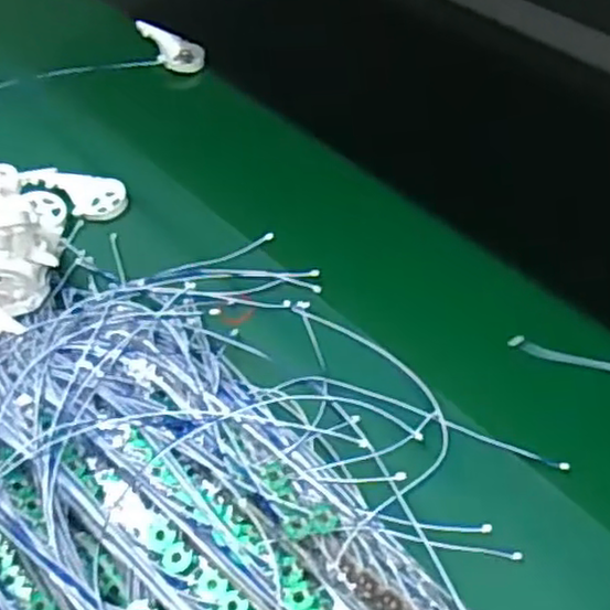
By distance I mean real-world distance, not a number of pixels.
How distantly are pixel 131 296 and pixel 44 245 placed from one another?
93 millimetres

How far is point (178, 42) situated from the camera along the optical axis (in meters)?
0.871

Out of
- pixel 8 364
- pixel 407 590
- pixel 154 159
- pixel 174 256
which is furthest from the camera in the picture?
pixel 154 159

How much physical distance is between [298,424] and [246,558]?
10.4 centimetres

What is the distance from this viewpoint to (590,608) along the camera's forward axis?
0.447m

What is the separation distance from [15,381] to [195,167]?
297 mm

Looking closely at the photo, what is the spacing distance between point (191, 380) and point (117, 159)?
324 mm

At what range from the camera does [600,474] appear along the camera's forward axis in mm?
506

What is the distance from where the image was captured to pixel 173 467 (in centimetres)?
48.8

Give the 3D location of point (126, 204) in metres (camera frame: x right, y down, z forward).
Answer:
(-0.168, -0.094, 0.724)

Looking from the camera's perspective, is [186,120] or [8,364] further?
[186,120]

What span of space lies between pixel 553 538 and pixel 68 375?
0.338 meters

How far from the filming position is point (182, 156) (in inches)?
29.97

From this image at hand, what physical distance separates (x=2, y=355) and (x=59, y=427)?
0.100 metres

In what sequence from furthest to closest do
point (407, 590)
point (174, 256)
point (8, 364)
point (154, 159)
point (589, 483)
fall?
point (154, 159), point (174, 256), point (8, 364), point (589, 483), point (407, 590)

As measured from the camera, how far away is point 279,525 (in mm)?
458

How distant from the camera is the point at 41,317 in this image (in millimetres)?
625

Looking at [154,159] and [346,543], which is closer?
[346,543]

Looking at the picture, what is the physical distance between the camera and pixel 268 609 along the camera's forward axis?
435mm

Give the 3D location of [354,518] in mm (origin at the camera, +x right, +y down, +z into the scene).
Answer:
(31, 134, 470)

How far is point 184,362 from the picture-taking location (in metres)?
0.547

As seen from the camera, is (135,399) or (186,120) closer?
(135,399)

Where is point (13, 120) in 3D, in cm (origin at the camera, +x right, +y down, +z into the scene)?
(-31.6, -20.0, 84.2)
